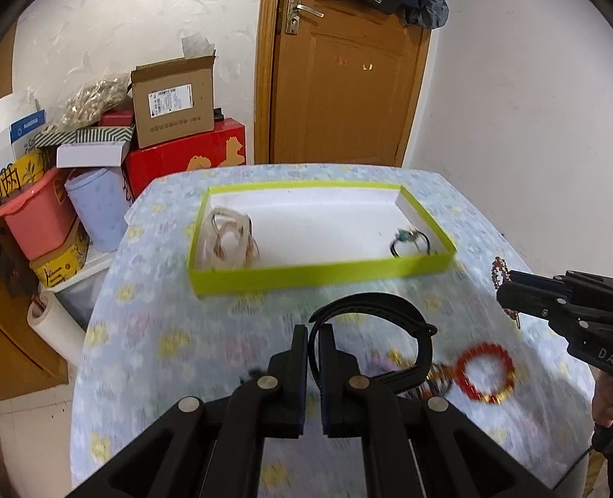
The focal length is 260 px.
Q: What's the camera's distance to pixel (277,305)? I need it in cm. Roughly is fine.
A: 22cm
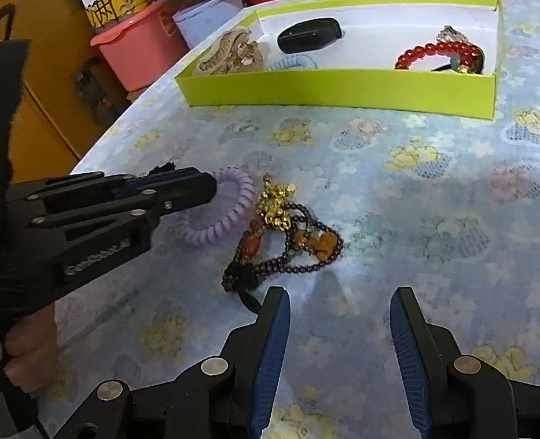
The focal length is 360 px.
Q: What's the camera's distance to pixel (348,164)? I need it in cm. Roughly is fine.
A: 21cm
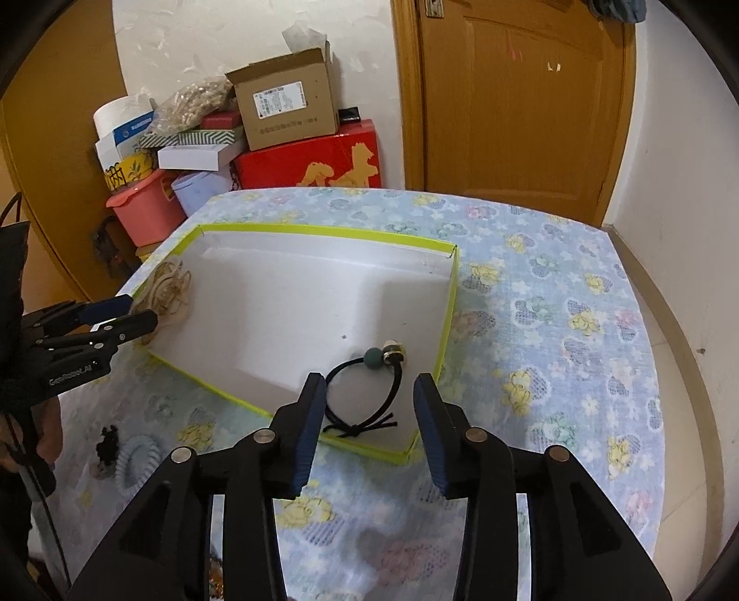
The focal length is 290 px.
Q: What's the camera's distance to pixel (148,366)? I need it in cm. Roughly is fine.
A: 19cm
